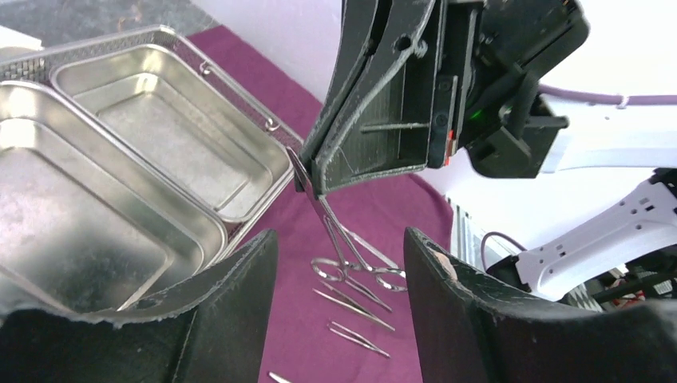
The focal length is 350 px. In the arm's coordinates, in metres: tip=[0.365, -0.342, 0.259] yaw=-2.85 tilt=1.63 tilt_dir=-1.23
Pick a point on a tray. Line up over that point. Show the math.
Tray: pixel (106, 237)
Where the gripper would land: (187, 375)
Gap right in the image ≈ -0.105 m
Gap up in the image ≈ 0.097 m
Image right, in the arm's axes = (cos(yaw), sin(yaw)) = (cos(-2.85), sin(-2.85)) = (-0.958, -0.287)
Image up, in the arm's axes = (-sin(yaw), cos(yaw)) = (0.287, -0.958)
Move = gap right · image right + gap up · image up = -0.105 · (-0.958, -0.287) + 0.097 · (0.287, -0.958) = (0.128, -0.063) m
New position = tip + move = (0.365, -0.342) + (0.128, -0.063) = (0.493, -0.405) m
Length of the move = √(0.128² + (-0.063)²) = 0.143 m
Lined up before the move (within 0.02 m)? 0.143 ≥ 0.02, so no
